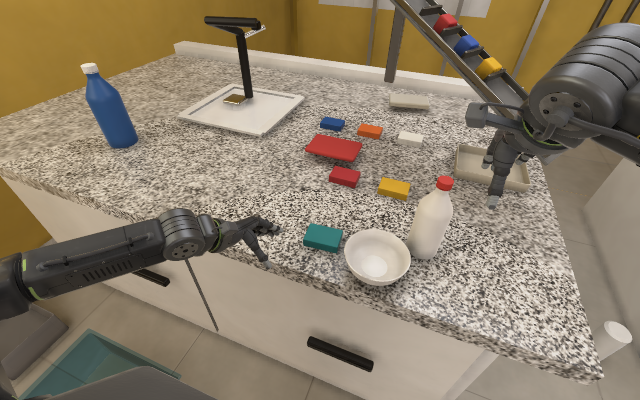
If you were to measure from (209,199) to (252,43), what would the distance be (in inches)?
112.16

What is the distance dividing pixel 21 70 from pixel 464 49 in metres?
2.001

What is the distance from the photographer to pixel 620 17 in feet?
9.079

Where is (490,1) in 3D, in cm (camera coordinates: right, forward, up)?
(173.1, 303.3, 201.5)

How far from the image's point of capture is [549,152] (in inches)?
12.29

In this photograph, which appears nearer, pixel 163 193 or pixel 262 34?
pixel 163 193

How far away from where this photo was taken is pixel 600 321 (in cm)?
157.2

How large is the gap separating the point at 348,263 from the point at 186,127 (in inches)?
37.14

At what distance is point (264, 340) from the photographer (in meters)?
1.232

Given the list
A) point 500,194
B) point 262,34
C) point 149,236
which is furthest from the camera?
point 262,34

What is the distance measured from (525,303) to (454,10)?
3.524m

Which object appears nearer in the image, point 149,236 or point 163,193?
point 149,236

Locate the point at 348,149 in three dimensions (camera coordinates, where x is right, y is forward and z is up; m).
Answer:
(0.098, 1.032, 0.174)

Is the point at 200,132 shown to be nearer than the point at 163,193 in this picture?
No

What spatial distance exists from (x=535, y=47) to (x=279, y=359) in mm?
3804

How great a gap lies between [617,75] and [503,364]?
1601mm

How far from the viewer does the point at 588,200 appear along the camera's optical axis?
2.315m

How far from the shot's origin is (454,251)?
2.488 ft

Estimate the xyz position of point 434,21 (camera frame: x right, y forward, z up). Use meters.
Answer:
(0.337, 0.880, 0.526)

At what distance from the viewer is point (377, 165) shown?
104.2cm

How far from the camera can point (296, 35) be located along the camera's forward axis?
380.5cm

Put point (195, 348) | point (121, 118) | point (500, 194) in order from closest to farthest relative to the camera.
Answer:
point (500, 194)
point (121, 118)
point (195, 348)

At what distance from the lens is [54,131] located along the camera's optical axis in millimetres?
1185
